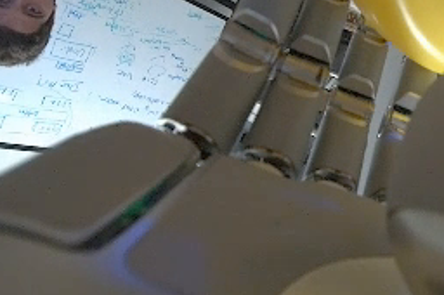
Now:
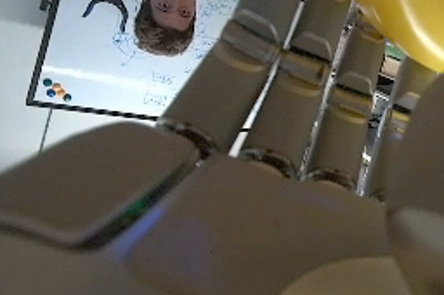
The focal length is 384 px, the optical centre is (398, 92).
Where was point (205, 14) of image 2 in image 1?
[73, 14]
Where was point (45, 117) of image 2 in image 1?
out of view
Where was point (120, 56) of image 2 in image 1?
out of view
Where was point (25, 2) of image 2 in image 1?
out of view
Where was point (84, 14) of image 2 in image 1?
out of view
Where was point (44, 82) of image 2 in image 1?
out of view
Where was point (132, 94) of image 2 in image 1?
out of view
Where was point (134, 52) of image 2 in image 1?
out of view
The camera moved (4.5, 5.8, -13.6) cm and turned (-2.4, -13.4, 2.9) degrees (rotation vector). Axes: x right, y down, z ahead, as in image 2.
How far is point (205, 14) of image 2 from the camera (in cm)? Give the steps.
Same point in image 1: (73, 14)
Lens distortion: small, but non-square pixels can throw off triangulation
Depth by eye ~ 188.2 cm
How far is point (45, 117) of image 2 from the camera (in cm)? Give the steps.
Same point in image 1: out of view, so can't triangulate
Depth by eye ~ 178.8 cm
